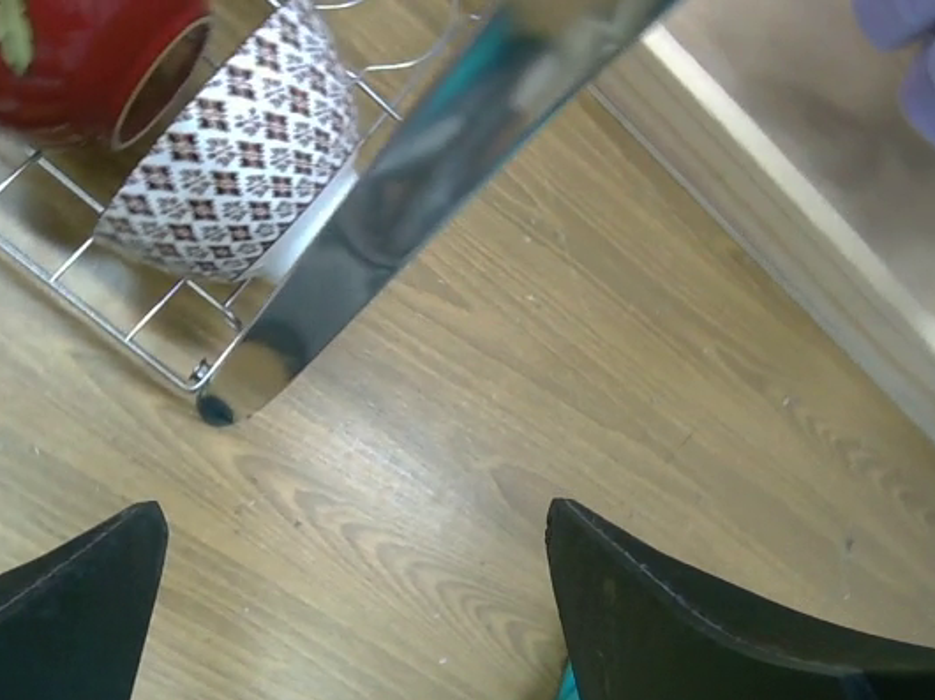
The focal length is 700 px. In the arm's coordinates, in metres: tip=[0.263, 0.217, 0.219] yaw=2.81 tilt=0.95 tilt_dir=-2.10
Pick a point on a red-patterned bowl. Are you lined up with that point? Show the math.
Red-patterned bowl: at (64, 71)
Spot straight below the gripper: (259, 488)
Gap right in the image ≈ -0.072 m
Gap up in the image ≈ 0.134 m
Image right, in the arm's axes = (cos(yaw), sin(yaw)) = (cos(2.81), sin(2.81)) = (-0.946, 0.326)
Image up, in the arm's axes = (-sin(yaw), cos(yaw)) = (-0.326, -0.946)
Move = gap right * image right + gap up * image up = -0.072 * (-0.946, 0.326) + 0.134 * (-0.326, -0.946) = (0.024, -0.150) m
Goal = tip + move = (0.263, 0.217) + (0.024, -0.150) = (0.287, 0.067) m
Distance to move = sqrt(0.024^2 + (-0.150)^2) = 0.152 m
Lined up (within 0.02 m)? 0.152 >= 0.02, so no
